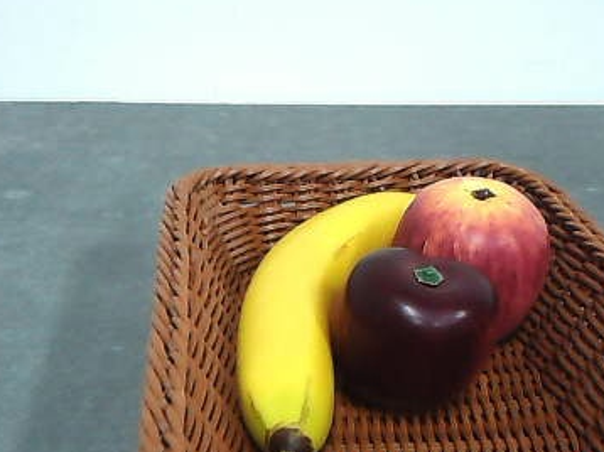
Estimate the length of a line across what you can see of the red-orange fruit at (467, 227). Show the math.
Physical span ≈ 6.8 cm
Endpoints: (427, 186), (536, 298)
Span in pixels = √((536 - 427)² + (298 - 186)²) = 156 px
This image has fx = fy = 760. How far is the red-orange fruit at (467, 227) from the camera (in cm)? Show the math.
Depth = focal length × physical span / span in pixels = 760 × 6.8 / 156 = 33.1 cm
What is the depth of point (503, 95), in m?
0.70
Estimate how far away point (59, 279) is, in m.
0.42
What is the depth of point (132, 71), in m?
0.67
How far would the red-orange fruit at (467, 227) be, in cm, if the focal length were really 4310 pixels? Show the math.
Depth = focal length × physical span / span in pixels = 4310 × 6.8 / 156 = 187.9 cm
